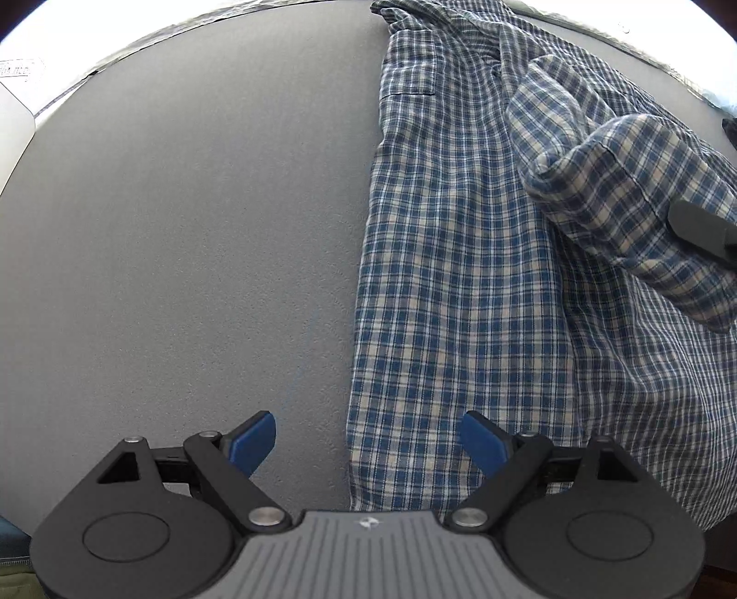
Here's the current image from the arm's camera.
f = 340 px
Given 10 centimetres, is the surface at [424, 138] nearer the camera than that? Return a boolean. False
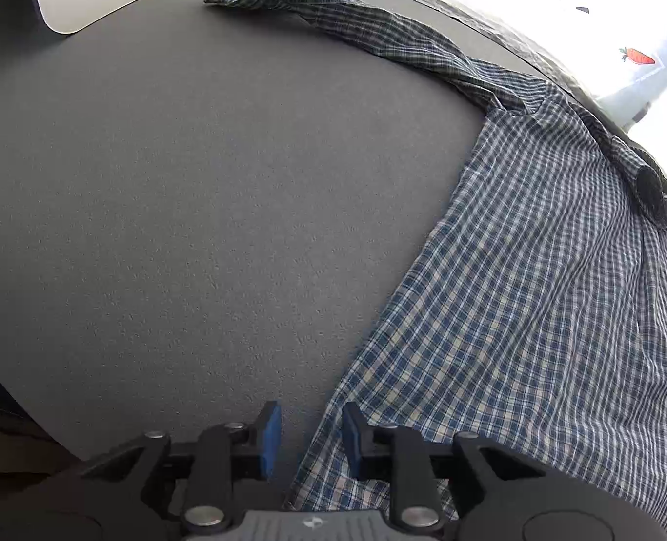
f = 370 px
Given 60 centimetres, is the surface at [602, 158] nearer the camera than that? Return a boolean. True
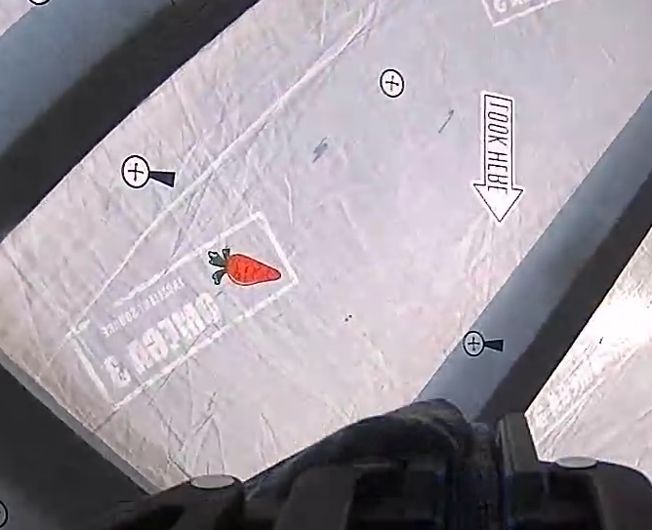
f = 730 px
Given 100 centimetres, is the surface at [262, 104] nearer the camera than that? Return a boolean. True
